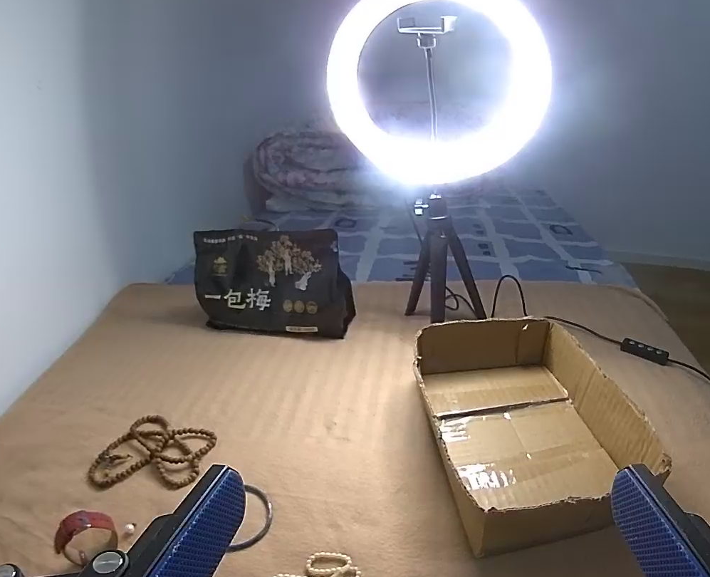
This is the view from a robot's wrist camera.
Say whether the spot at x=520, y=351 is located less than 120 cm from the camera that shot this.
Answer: Yes.
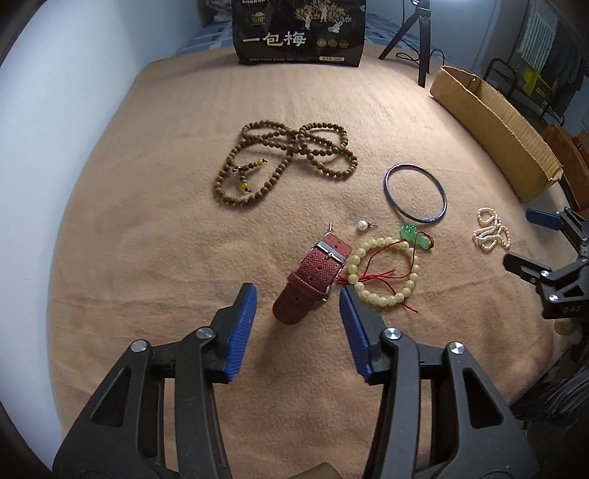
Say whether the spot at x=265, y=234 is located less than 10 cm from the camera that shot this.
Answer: No.
